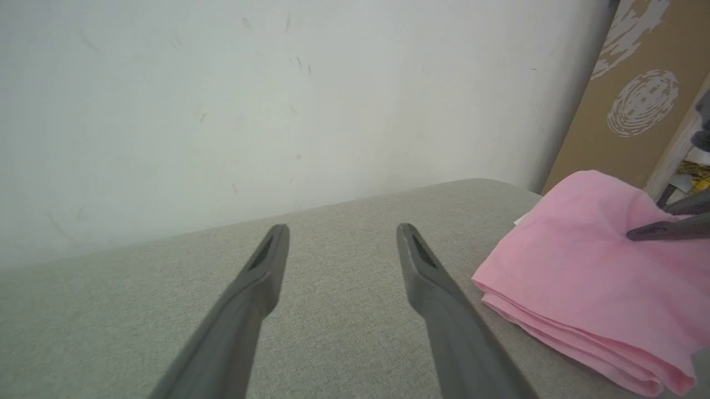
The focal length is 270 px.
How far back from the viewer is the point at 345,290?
0.251m

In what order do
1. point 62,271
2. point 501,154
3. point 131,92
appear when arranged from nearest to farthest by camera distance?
point 62,271, point 131,92, point 501,154

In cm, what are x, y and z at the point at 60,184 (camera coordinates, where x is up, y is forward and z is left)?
(4.0, 38.1, 43.5)

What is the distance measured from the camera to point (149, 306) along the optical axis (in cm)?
22.8

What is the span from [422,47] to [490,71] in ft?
0.726

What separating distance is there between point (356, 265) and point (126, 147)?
39.7cm

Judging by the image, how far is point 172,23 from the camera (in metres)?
0.359

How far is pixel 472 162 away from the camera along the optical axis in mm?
777

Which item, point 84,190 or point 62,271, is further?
point 84,190

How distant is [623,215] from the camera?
0.253m

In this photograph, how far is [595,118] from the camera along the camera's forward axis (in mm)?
778

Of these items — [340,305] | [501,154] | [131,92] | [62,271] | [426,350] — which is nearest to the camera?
[426,350]

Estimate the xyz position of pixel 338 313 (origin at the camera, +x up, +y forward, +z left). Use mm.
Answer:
(-87, 227, 13)

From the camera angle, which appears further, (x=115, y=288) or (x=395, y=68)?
(x=395, y=68)

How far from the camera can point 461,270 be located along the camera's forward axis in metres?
0.286

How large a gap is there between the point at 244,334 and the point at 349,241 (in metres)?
0.262

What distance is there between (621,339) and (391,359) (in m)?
0.167

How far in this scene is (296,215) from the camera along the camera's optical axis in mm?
399

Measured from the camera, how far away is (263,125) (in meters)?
0.475

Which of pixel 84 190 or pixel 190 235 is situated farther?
pixel 84 190

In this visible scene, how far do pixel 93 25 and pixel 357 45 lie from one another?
14.95 inches

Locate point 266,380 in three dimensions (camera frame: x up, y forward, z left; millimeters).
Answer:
(-113, 177, 58)

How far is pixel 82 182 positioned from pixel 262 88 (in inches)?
12.18
